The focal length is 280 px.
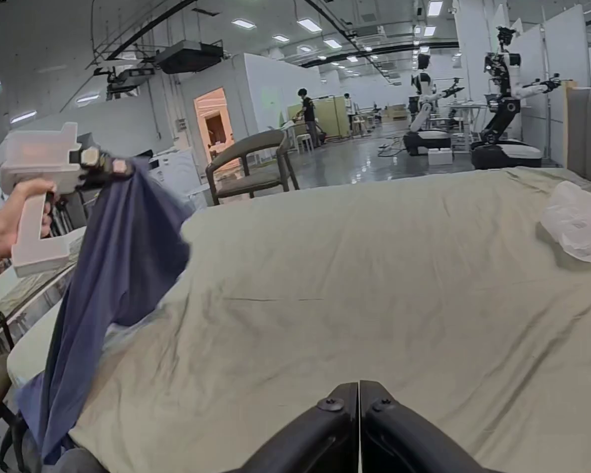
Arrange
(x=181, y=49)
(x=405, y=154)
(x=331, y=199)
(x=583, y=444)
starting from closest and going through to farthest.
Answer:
1. (x=583, y=444)
2. (x=331, y=199)
3. (x=405, y=154)
4. (x=181, y=49)

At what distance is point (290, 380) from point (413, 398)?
156 millimetres

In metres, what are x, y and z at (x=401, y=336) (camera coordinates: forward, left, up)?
(0.345, -0.140, -0.136)

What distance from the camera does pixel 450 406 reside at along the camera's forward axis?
228 mm

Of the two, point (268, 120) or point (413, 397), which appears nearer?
point (413, 397)

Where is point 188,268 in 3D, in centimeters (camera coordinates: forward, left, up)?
(76.3, 30.2, -8.3)

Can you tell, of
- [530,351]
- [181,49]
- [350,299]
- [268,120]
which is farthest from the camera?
[268,120]

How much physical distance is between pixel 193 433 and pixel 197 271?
0.475 metres

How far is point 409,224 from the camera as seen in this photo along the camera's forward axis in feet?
2.137

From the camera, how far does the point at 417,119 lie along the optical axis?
374.5 cm

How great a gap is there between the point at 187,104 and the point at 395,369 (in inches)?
365.40

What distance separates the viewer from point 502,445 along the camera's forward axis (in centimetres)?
16.4

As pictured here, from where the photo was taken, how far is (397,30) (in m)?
6.273

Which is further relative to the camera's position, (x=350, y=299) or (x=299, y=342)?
(x=350, y=299)

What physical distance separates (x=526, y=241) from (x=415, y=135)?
3.835 meters

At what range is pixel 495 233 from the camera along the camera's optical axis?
506mm

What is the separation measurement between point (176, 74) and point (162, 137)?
76.93 inches

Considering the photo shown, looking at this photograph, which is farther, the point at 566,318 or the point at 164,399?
the point at 164,399

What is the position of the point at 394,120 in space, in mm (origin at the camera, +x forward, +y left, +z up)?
(6641, -2405, 3060)

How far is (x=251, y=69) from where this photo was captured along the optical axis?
22.575 feet

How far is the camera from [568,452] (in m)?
0.118

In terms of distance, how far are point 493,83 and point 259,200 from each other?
281.1cm

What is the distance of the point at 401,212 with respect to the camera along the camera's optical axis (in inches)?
28.80
